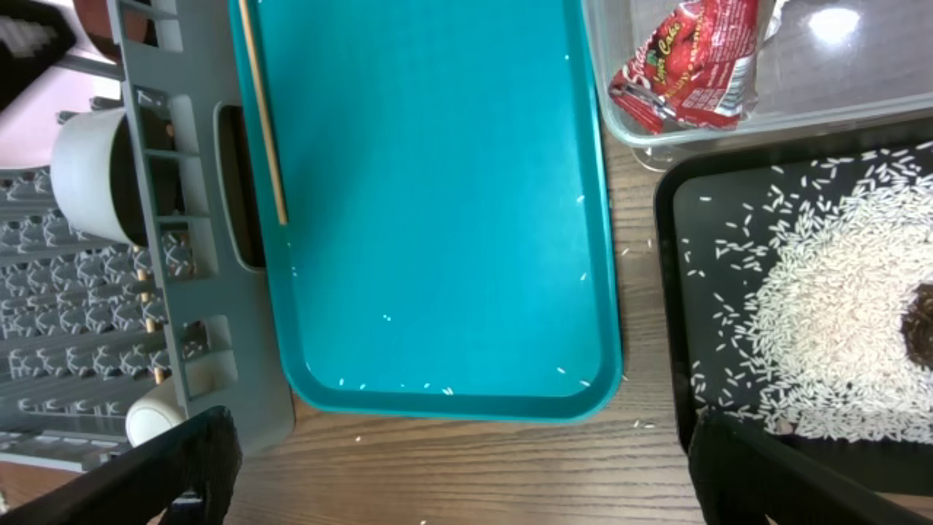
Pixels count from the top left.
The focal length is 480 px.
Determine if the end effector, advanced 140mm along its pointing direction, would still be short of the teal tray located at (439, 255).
yes
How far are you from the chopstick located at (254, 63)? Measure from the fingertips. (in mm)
419mm
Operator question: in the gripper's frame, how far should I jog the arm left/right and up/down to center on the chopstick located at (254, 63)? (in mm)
left 184mm, up 57mm
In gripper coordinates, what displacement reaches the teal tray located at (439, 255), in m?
left 0.020m, down 0.080m, forward 0.269m
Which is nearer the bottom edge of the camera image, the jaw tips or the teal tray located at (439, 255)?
the jaw tips
